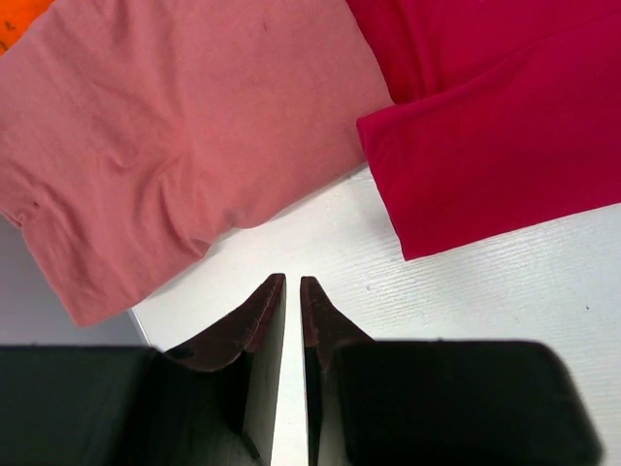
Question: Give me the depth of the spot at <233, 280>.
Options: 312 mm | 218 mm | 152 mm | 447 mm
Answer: 312 mm

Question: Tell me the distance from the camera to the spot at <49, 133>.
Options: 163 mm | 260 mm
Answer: 260 mm

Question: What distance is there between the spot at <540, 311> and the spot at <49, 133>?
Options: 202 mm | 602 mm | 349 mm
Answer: 349 mm

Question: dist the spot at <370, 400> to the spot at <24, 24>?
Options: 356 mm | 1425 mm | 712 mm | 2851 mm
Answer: 356 mm

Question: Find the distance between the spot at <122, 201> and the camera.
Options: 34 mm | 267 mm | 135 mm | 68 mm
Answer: 267 mm

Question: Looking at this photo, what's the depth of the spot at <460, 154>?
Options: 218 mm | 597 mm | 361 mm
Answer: 218 mm

